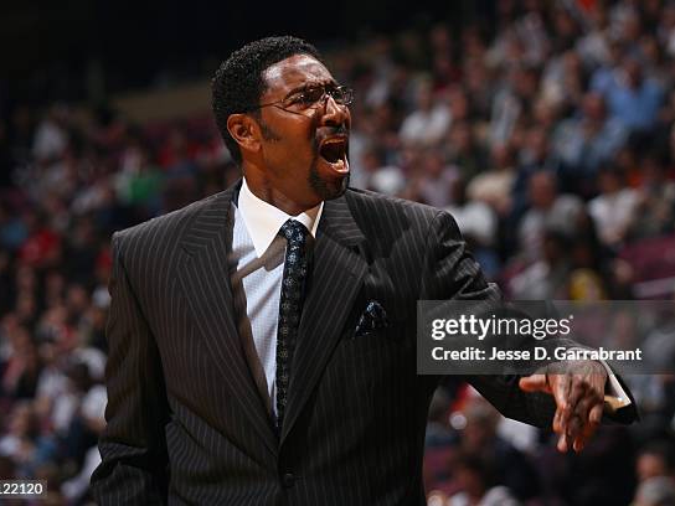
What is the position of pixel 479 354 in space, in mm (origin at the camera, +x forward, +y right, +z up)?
(4327, 229, -163)

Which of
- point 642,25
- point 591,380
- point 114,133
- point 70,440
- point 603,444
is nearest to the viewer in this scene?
point 591,380

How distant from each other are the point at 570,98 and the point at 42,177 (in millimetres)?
10245

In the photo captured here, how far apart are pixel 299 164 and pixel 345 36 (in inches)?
957

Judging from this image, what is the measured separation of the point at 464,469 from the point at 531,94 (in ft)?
27.0

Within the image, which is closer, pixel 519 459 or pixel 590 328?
pixel 590 328

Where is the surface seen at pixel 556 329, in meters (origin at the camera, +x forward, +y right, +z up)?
(4.30, 0.35, -0.12)

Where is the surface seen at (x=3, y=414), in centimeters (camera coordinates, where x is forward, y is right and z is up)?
(1796, -224, -108)

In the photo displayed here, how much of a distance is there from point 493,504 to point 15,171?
58.1ft

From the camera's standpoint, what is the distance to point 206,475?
4.49 metres

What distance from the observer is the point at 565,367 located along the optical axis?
13.3 ft

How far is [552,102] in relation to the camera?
1778 cm

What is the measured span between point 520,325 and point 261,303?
520mm

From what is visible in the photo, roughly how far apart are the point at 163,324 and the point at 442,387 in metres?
8.58

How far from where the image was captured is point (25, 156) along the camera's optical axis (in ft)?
90.9

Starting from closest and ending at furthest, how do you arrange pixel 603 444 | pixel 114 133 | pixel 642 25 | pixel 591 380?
pixel 591 380, pixel 603 444, pixel 642 25, pixel 114 133

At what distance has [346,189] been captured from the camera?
15.5 feet

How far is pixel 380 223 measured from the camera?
474cm

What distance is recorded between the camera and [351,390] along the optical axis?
174 inches

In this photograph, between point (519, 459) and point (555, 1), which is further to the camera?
point (555, 1)

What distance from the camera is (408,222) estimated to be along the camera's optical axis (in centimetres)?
465

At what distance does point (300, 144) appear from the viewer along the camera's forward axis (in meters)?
4.57
